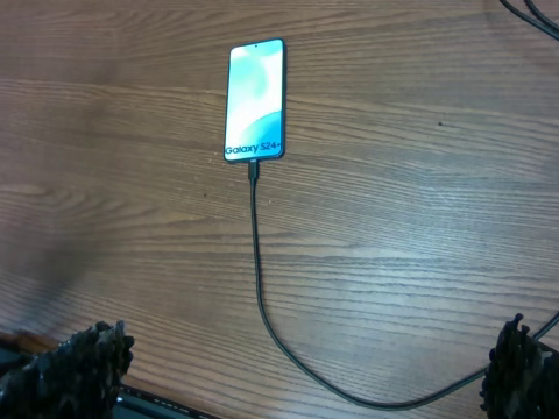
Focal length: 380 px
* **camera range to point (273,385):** 39 cm
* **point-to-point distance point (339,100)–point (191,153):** 20 cm
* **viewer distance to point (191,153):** 49 cm
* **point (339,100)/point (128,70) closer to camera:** point (339,100)
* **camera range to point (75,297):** 50 cm
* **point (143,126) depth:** 52 cm
